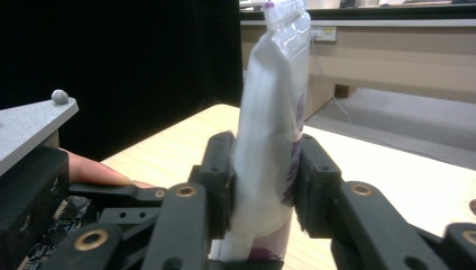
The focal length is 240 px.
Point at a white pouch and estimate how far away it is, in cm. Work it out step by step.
Pixel: (273, 100)
Edges: (239, 126), (300, 138)
Size in the image = sqrt((300 - 239)^2 + (138 - 126)^2) = 62 px
True size: about 1.9 cm
Distance from the camera = focal length * true size / size in the image = 240 * 1.9 / 62 = 7.4 cm
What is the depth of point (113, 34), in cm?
108.5
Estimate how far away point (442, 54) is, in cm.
118.0
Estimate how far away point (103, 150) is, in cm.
118.4
